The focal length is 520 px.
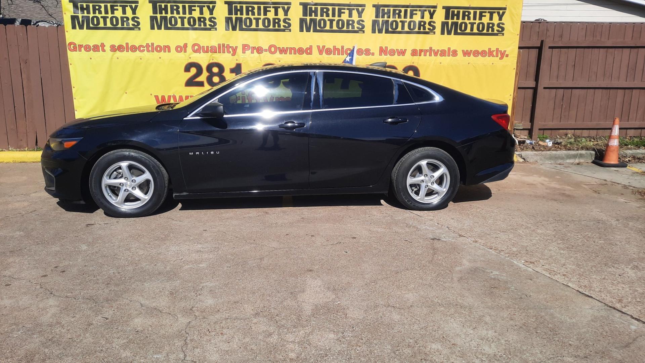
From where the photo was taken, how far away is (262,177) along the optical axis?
548cm

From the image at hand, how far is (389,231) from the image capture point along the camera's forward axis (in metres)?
5.11

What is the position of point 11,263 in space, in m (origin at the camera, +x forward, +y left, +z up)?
(4.24, 2.51, -0.66)

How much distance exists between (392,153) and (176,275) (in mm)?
2669

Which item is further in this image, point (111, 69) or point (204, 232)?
point (111, 69)

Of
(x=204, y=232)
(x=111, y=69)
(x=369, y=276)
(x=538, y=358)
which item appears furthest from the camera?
(x=111, y=69)

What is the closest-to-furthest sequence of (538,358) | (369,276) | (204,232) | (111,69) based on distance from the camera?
(538,358) < (369,276) < (204,232) < (111,69)

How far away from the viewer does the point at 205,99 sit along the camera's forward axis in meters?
5.44

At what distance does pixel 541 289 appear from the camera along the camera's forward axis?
3873 mm

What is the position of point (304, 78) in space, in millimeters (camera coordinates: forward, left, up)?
(5605, 192, 1104)

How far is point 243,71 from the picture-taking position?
26.8ft

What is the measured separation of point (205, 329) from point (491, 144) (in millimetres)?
3851

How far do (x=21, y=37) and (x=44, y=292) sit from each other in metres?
6.07

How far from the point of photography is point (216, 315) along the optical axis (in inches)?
135

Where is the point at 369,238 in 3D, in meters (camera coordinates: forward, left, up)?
(4.88, -0.44, -0.53)

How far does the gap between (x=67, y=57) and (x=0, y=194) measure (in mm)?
2888

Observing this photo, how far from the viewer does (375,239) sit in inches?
191

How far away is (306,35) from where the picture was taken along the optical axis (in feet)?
26.6

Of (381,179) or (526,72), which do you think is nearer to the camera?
(381,179)

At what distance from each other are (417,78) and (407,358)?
3.68m

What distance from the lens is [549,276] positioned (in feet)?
13.4

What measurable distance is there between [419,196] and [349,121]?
1138 mm

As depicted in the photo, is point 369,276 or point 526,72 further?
point 526,72
